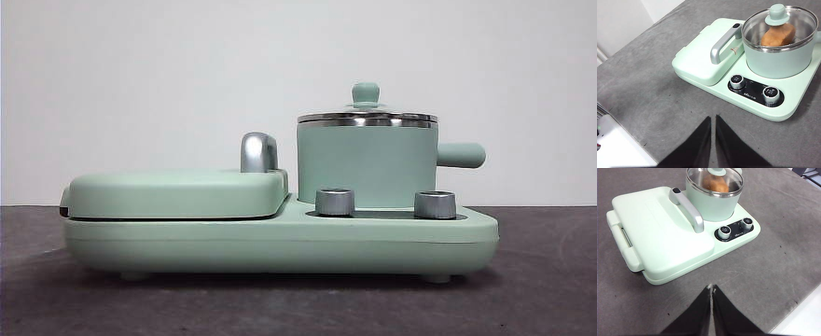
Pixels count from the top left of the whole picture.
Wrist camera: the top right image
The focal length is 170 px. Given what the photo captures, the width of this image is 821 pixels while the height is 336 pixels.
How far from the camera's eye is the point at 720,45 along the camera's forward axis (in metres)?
0.413

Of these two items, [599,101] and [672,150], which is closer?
[672,150]

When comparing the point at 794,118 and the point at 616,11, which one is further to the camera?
the point at 616,11

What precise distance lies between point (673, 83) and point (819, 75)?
424mm

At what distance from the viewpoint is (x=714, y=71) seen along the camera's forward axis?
41.3cm

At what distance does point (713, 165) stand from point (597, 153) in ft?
1.102

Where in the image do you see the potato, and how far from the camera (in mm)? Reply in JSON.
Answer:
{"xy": [777, 35], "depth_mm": 355}

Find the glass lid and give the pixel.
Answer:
(780, 28)

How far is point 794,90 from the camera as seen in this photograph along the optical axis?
348mm

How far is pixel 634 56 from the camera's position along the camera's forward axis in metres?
0.757

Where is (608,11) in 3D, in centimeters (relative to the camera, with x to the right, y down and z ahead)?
(-79.0, -56.6, 131.1)

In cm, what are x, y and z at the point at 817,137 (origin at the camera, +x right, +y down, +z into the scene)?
(21.5, 10.8, 32.8)

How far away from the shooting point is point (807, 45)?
0.321 meters

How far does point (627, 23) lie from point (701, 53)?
49.66 inches

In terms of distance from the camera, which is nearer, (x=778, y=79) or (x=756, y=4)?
(x=778, y=79)

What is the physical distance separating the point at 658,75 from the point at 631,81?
11.2 cm

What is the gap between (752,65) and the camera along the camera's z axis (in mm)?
399

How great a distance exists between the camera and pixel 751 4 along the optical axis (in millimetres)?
759

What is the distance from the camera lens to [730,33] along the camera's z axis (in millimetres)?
432
